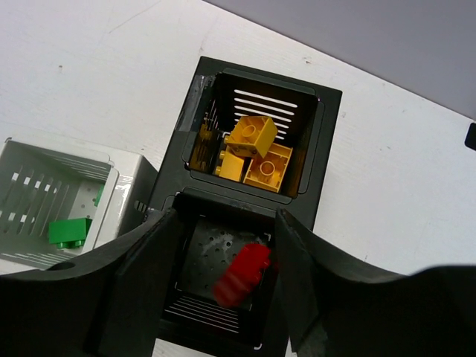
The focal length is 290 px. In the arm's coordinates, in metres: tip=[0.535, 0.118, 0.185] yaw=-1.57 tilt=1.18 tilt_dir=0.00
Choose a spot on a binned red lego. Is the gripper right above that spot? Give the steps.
Binned red lego: pixel (242, 277)
Spot straight below the gripper: (229, 241)
Offset right in the image ≈ 0.012 m
Offset up in the image ≈ -0.033 m
Image right, in the arm's axes = (cos(yaw), sin(yaw)) = (cos(-1.57), sin(-1.57)) = (0.001, -1.000)
Image up, in the arm's axes = (-sin(yaw), cos(yaw)) = (1.000, 0.001)
Move = offset right × image right + offset up × image up = 0.012 × (0.001, -1.000) + (-0.033) × (1.000, 0.001) = (-0.033, -0.012) m
New position = tip + move = (0.535, 0.118) + (-0.033, -0.012) = (0.502, 0.106) m
Length of the move = √((-0.033)² + (-0.012)²) = 0.035 m
Lined up (within 0.02 m)? 0.035 ≥ 0.02, so no
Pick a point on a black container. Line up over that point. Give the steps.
Black container: pixel (251, 331)
Spot straight below the gripper: (229, 241)
Offset right in the image ≈ 0.018 m
Offset up in the image ≈ -0.066 m
Image right, in the arm's axes = (cos(yaw), sin(yaw)) = (cos(-1.57), sin(-1.57)) = (0.001, -1.000)
Image up, in the arm's axes = (-sin(yaw), cos(yaw)) = (1.000, 0.001)
Move = offset right × image right + offset up × image up = 0.018 × (0.001, -1.000) + (-0.066) × (1.000, 0.001) = (-0.066, -0.018) m
New position = tip + move = (0.535, 0.118) + (-0.066, -0.018) = (0.469, 0.100) m
Length of the move = √((-0.066)² + (-0.018)²) = 0.068 m
Lined up already (within 0.02 m)? 0.068 ≥ 0.02, so no
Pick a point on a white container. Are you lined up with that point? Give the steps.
White container: pixel (53, 175)
Spot straight below the gripper: (229, 241)
Offset right in the image ≈ -0.150 m
Offset up in the image ≈ 0.048 m
Image right, in the arm's axes = (cos(yaw), sin(yaw)) = (cos(-1.57), sin(-1.57)) = (0.001, -1.000)
Image up, in the arm's axes = (-sin(yaw), cos(yaw)) = (1.000, 0.001)
Move = offset right × image right + offset up × image up = -0.150 × (0.001, -1.000) + 0.048 × (1.000, 0.001) = (0.048, 0.150) m
New position = tip + move = (0.535, 0.118) + (0.048, 0.150) = (0.583, 0.268) m
Length of the move = √(0.048² + 0.150²) = 0.157 m
Lined up (within 0.02 m)? 0.157 ≥ 0.02, so no
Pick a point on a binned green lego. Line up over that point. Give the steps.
Binned green lego: pixel (67, 233)
Spot straight below the gripper: (229, 241)
Offset right in the image ≈ -0.140 m
Offset up in the image ≈ 0.001 m
Image right, in the arm's axes = (cos(yaw), sin(yaw)) = (cos(-1.57), sin(-1.57)) = (0.001, -1.000)
Image up, in the arm's axes = (-sin(yaw), cos(yaw)) = (1.000, 0.001)
Move = offset right × image right + offset up × image up = -0.140 × (0.001, -1.000) + 0.001 × (1.000, 0.001) = (0.001, 0.140) m
New position = tip + move = (0.535, 0.118) + (0.001, 0.140) = (0.536, 0.258) m
Length of the move = √(0.001² + 0.140²) = 0.140 m
Lined up already (within 0.02 m)? 0.140 ≥ 0.02, so no
